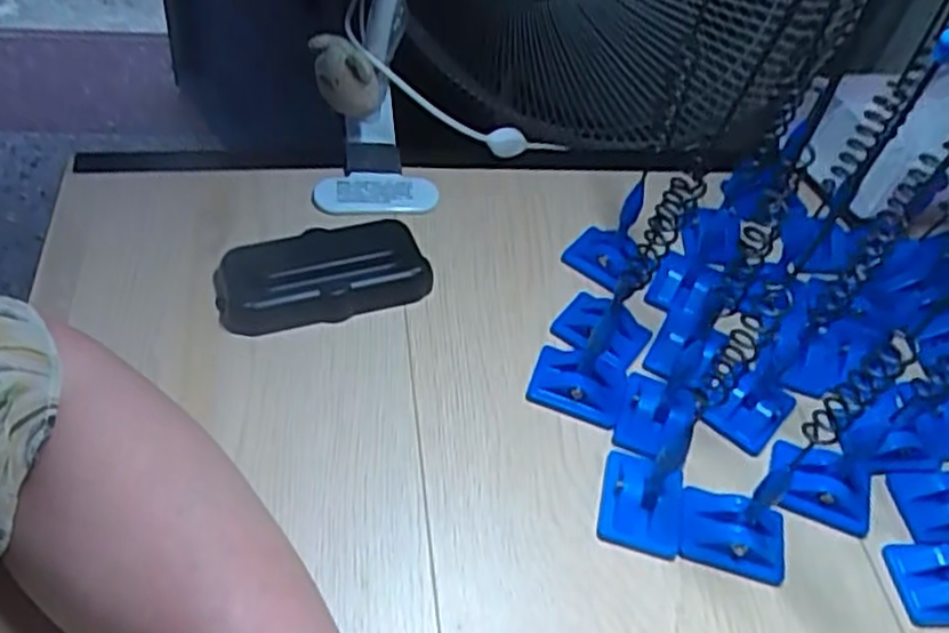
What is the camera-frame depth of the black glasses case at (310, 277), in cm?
43.5
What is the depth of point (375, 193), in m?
0.477
